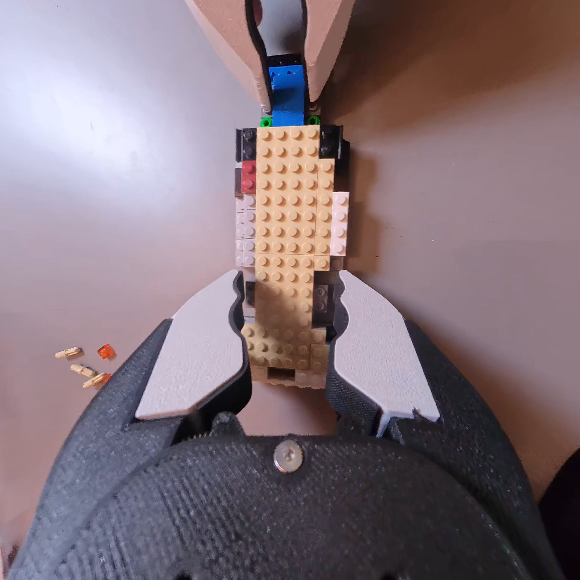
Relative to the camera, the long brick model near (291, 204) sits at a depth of thirteen centimetres.
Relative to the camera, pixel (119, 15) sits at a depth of fifteen centimetres.
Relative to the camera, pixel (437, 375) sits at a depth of seven centimetres.
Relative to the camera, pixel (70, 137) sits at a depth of sixteen centimetres.
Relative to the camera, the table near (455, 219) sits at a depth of fourteen centimetres.
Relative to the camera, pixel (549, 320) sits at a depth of thirteen centimetres.
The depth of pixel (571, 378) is fourteen centimetres.
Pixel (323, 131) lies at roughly twelve centimetres from the camera.
